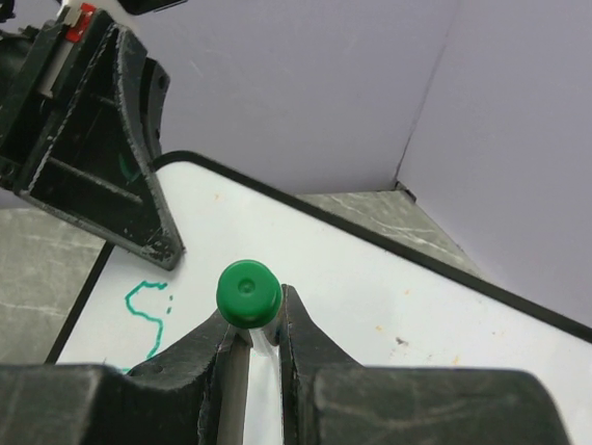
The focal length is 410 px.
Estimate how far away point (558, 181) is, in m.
0.473
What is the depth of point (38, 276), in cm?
44.0
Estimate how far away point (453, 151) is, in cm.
62.5
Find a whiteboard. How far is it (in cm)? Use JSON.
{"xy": [398, 308], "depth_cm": 18.6}
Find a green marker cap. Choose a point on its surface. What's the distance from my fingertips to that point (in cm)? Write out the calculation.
Where the fingertips would meet: pixel (265, 297), depth ≈ 14.9 cm
Green marker cap: pixel (247, 289), depth ≈ 8.2 cm
Ahead = object depth - fingertip depth = 8.2 - 14.9 = -6.7 cm
Right of the fingertips ≈ -0.1 cm
Down from the fingertips ≈ -1.0 cm
Total distance = √(ahead² + right² + down²) = √((-6.7)² + (-0.1)² + (-1.0)²) = 6.8 cm
